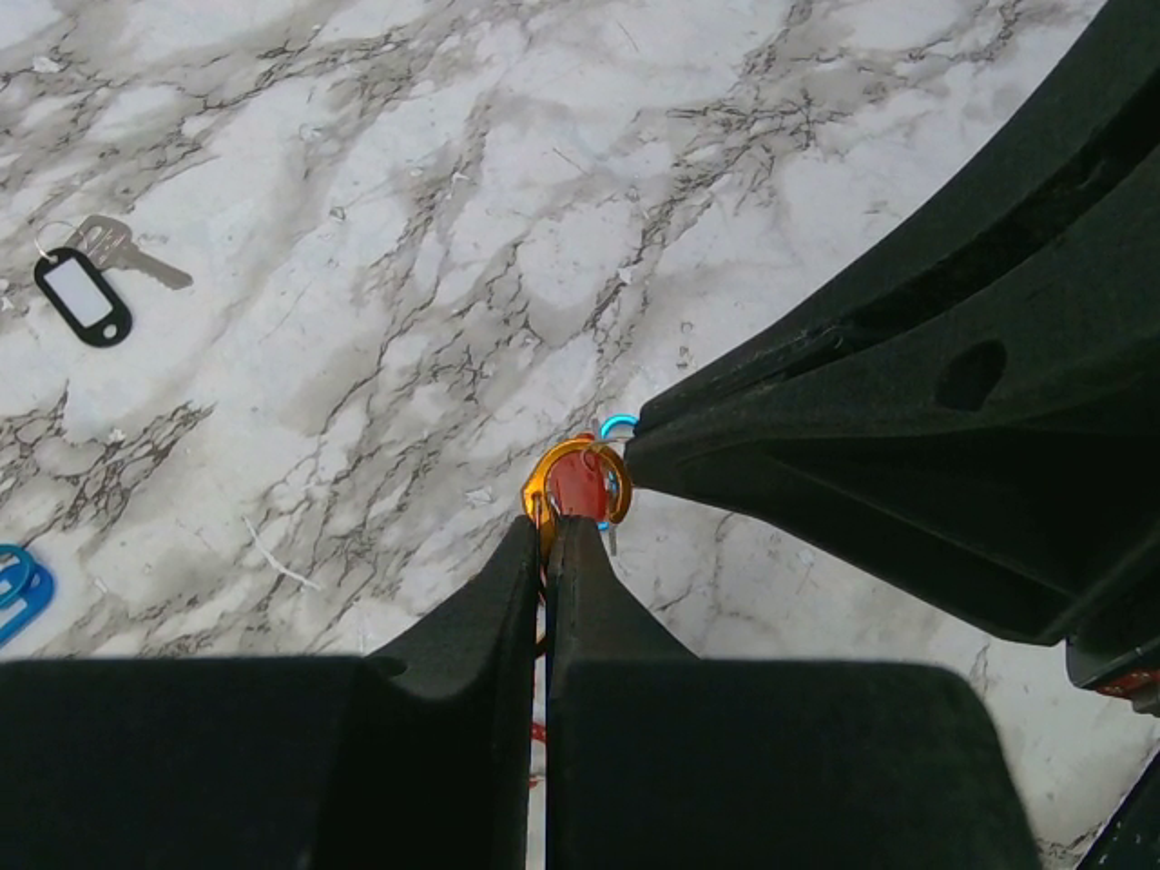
1. Edge to edge, how wide is the black tag?
[A] 22 mm
[B] 6 mm
[C] 42 mm
[D] 11 mm
[A]
2. What would a ruler say the black tag is, lengthwise?
[A] 193 mm
[B] 387 mm
[C] 97 mm
[D] 48 mm
[D]
3. What is the depth value of the blue clip at pixel (33, 597)?
[A] 1210 mm
[B] 563 mm
[C] 262 mm
[C]
